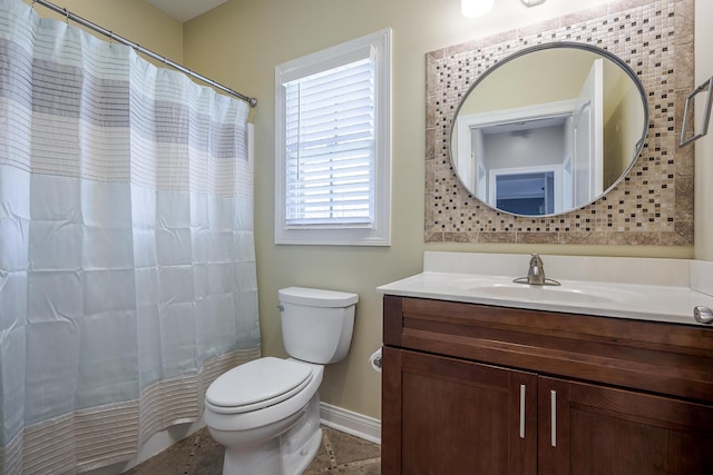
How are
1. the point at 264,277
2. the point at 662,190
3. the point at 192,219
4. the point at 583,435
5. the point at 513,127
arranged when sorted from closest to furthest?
the point at 583,435
the point at 662,190
the point at 513,127
the point at 192,219
the point at 264,277

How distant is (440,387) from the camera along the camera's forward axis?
1.03 meters

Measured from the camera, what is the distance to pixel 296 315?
168 cm

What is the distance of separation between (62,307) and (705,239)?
7.38 feet

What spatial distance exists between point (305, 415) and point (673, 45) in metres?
2.08

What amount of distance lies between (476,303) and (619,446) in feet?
1.54

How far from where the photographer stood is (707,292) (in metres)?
1.01

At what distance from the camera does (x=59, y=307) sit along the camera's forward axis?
49.0 inches

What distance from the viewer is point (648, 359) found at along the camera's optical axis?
2.61 ft

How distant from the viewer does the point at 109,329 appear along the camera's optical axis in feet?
4.49

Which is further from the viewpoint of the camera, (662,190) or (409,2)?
(409,2)

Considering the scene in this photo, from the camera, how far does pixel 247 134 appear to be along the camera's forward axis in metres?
2.08

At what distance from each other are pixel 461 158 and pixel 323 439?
1566 millimetres

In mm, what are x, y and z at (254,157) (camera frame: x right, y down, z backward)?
(-655, -515, -2111)

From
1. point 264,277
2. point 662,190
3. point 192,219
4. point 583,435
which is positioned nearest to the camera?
point 583,435

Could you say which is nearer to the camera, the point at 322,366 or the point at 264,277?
the point at 322,366

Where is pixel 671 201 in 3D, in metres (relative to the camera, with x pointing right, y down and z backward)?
(1.11, -0.13, -1.16)

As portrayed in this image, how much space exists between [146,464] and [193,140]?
1.57 m

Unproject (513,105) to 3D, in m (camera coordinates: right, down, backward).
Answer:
(0.67, -0.57, -1.41)

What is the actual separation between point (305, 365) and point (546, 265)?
1.14 metres

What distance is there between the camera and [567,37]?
1290 millimetres

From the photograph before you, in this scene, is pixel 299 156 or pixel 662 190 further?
pixel 299 156

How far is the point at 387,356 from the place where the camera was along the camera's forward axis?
44.1 inches
